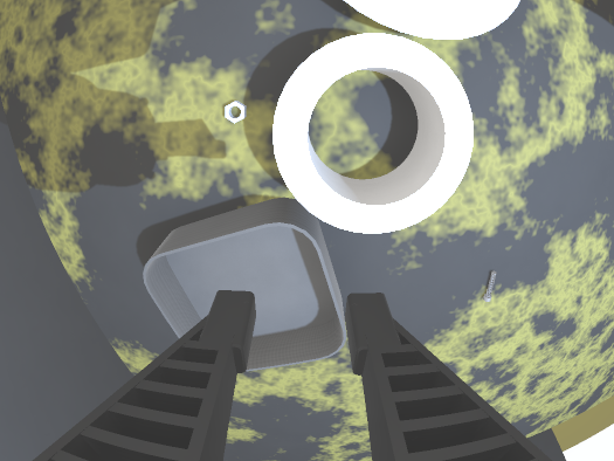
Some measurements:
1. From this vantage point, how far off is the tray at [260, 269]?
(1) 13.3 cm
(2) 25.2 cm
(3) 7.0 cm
(2)
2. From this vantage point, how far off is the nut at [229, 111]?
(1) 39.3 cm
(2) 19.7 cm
(2)
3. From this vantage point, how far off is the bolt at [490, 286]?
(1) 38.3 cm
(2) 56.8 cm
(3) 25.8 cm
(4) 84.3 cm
(3)
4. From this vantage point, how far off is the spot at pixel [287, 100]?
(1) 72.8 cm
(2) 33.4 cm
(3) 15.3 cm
(3)
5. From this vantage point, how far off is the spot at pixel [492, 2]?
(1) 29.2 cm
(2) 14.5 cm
(2)
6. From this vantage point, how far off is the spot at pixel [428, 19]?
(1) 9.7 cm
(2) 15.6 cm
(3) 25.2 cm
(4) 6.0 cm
(2)
